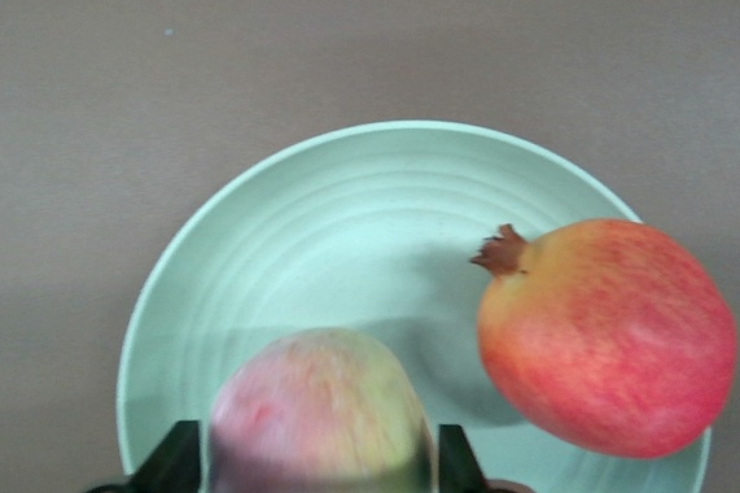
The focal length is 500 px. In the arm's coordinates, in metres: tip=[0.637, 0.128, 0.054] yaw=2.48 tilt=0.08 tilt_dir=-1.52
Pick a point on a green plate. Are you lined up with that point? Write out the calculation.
Green plate: pixel (357, 226)
Going straight down, the gripper lands at: (322, 442)
Gap right in the picture ≈ 0.011 m
Gap up in the picture ≈ 0.071 m
Picture right, in the arm's axes = (cos(yaw), sin(yaw)) = (cos(2.48), sin(2.48)) = (-0.789, 0.614)
Picture up, in the arm's axes = (-sin(yaw), cos(yaw)) = (-0.614, -0.789)
Move = gap right × picture right + gap up × picture up = 0.011 × (-0.789, 0.614) + 0.071 × (-0.614, -0.789) = (-0.052, -0.049) m
Target = tip + move = (0.637, 0.128) + (-0.052, -0.049) = (0.585, 0.079) m
Distance to move = √((-0.052)² + (-0.049)²) = 0.071 m
Lined up (within 0.02 m)? 0.071 ≥ 0.02, so no
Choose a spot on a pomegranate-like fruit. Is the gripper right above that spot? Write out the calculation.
Pomegranate-like fruit: pixel (607, 326)
Going straight down, the gripper lands at: (322, 442)
Gap right in the picture ≈ 0.083 m
Gap up in the picture ≈ 0.041 m
Picture right, in the arm's axes = (cos(yaw), sin(yaw)) = (cos(2.48), sin(2.48)) = (-0.789, 0.614)
Picture up, in the arm's axes = (-sin(yaw), cos(yaw)) = (-0.614, -0.789)
Move = gap right × picture right + gap up × picture up = 0.083 × (-0.789, 0.614) + 0.041 × (-0.614, -0.789) = (-0.091, 0.019) m
Target = tip + move = (0.637, 0.128) + (-0.091, 0.019) = (0.546, 0.147) m
Distance to move = √((-0.091)² + 0.019²) = 0.093 m
Lined up (within 0.02 m)? 0.093 ≥ 0.02, so no
